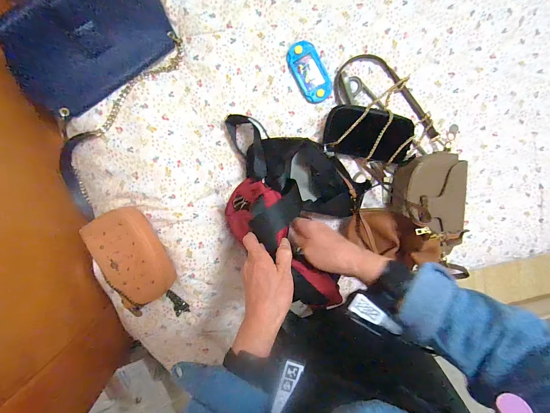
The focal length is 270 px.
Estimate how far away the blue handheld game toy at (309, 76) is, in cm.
58.5
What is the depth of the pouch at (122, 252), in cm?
55.9
